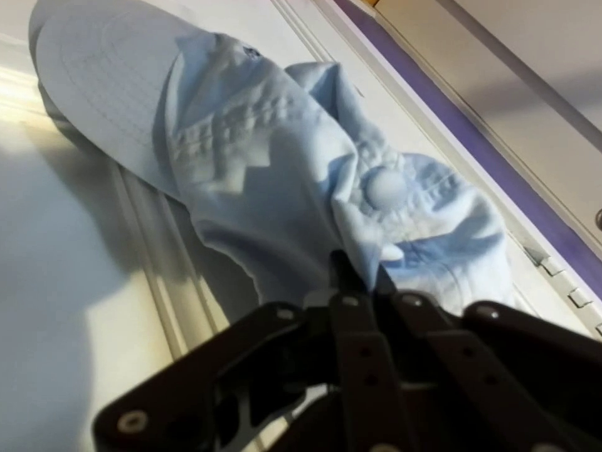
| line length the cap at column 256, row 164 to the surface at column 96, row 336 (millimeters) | 87 |
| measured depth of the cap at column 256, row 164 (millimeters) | 171 |
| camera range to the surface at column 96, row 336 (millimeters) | 166 |
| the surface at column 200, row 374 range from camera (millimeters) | 95 |
